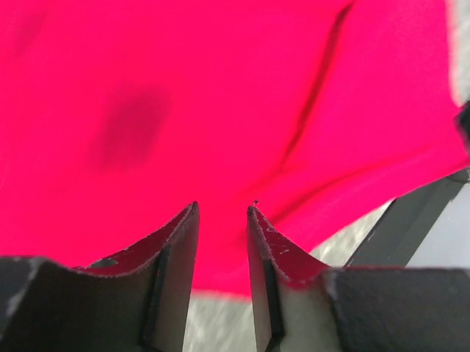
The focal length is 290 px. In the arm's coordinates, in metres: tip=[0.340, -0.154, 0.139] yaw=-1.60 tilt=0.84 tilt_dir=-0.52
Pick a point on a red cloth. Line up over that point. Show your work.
Red cloth: at (311, 108)
Going straight down, the gripper lands at: (165, 176)
Gap right in the image ~ 0.167 m
Gap up in the image ~ 0.067 m
Image right, in the arm's axes = (cos(yaw), sin(yaw)) = (cos(-1.60), sin(-1.60)) = (-0.029, -1.000)
Image up, in the arm's axes = (-sin(yaw), cos(yaw)) = (1.000, -0.029)
Move = gap right * image right + gap up * image up = 0.167 * (-0.029, -1.000) + 0.067 * (1.000, -0.029) = (0.062, -0.169) m
Target = tip + move = (0.340, -0.154) + (0.062, -0.169) = (0.402, -0.323) m
Distance to move = sqrt(0.062**2 + (-0.169)**2) = 0.180 m
Already lined up (within 0.02 m)? 0.180 >= 0.02, so no
